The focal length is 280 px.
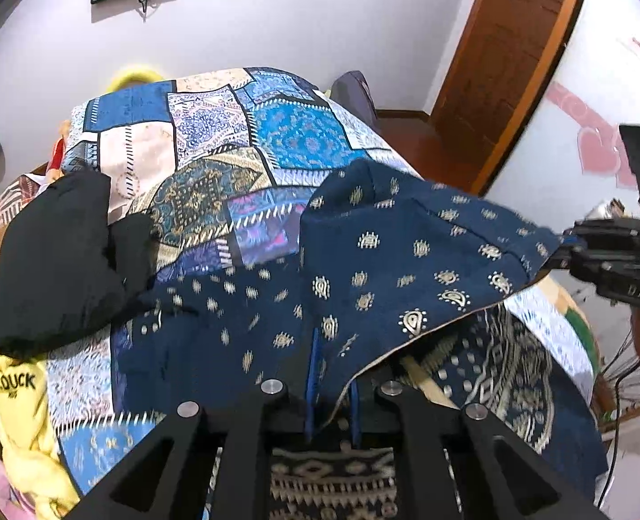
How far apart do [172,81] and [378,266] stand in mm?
742

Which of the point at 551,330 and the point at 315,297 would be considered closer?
the point at 315,297

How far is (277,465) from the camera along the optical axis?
163 mm

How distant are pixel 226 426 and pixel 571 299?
55.4cm

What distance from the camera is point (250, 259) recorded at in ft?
1.02

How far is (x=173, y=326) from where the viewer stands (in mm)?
247

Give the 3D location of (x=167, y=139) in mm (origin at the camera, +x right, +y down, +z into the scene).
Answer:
(-316, -247, 462)

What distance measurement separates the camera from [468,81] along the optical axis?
4.844 feet

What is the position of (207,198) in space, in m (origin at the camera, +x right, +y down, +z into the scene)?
(-0.161, -0.088, 0.364)

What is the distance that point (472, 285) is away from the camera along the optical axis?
0.10 metres

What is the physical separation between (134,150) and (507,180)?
1.39m

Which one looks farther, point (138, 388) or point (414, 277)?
point (138, 388)

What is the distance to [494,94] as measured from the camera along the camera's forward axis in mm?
1341

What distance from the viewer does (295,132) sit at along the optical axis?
1.706 feet

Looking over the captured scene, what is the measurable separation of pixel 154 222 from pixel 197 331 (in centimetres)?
21.6

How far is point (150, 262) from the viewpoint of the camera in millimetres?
308

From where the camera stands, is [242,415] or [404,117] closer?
[242,415]
